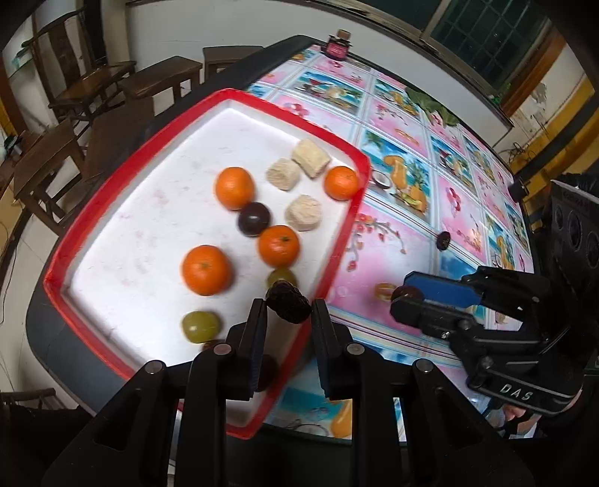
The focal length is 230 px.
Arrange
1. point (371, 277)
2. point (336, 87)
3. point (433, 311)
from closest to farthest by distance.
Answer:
point (433, 311) < point (371, 277) < point (336, 87)

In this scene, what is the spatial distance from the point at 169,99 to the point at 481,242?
1.696 metres

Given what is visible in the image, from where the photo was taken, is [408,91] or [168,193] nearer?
[168,193]

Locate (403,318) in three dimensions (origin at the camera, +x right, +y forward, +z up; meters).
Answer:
(0.070, 0.121, -0.044)

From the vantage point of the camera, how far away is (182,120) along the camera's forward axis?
20.2 cm

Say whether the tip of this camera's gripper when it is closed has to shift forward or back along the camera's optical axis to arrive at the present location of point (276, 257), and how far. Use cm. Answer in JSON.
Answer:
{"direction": "forward", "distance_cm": 4.4}

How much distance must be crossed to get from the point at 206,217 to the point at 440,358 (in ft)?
0.944

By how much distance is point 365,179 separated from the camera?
0.236 m

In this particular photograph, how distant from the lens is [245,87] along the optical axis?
302 millimetres

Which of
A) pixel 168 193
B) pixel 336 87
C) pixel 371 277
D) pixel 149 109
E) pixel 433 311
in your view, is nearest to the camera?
pixel 433 311

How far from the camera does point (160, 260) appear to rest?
16.9cm

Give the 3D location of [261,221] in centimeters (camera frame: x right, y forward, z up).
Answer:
(-2.1, 18.2, 1.9)

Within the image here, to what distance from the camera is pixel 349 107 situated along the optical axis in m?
0.337

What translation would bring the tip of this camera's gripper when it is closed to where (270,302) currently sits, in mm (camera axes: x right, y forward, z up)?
(-9, -8, 4)

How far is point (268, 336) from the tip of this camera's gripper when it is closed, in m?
0.055

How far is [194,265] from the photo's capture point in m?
0.147

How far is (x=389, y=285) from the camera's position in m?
0.217

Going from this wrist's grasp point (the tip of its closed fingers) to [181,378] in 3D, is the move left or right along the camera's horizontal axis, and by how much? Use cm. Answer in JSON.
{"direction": "left", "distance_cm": 3.8}

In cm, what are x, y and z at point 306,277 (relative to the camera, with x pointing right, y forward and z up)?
(1.6, 19.7, -2.8)

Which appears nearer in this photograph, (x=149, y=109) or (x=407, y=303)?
(x=407, y=303)

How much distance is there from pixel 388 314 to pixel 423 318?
0.331 feet

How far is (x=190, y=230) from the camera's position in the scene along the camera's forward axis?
18.5cm

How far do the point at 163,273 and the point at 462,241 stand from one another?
380 millimetres

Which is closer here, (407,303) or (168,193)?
(407,303)

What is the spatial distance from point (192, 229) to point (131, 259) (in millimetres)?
61

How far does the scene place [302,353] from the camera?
174 millimetres

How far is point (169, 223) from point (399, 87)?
63.8 cm
